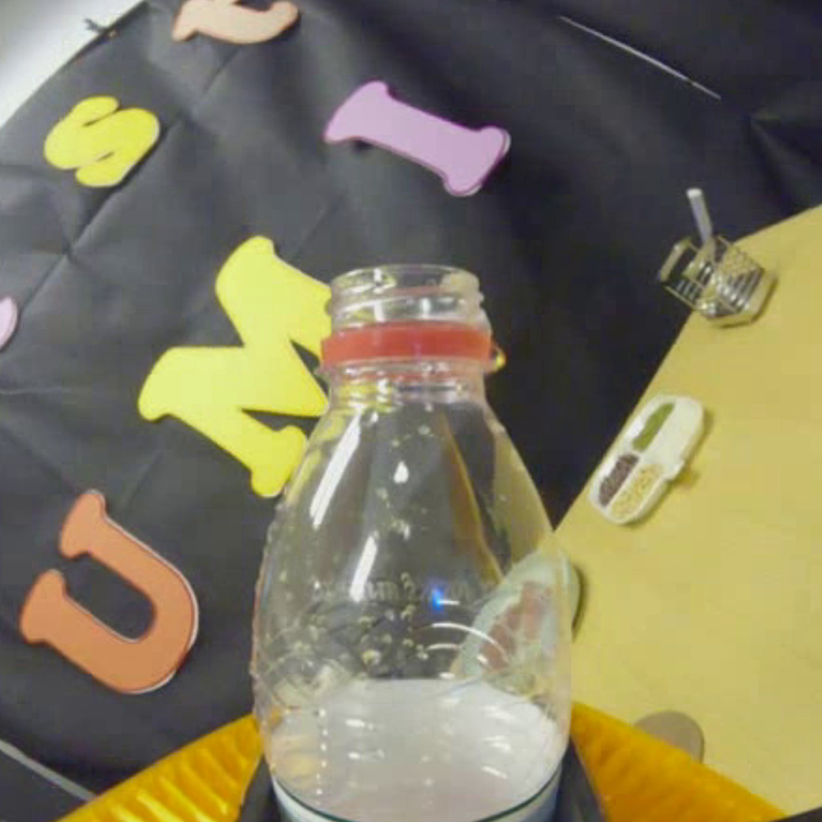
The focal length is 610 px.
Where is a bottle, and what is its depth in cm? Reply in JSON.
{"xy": [412, 573], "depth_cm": 9.1}
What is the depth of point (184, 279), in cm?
87.4
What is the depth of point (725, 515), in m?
0.46
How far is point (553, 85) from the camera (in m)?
0.83
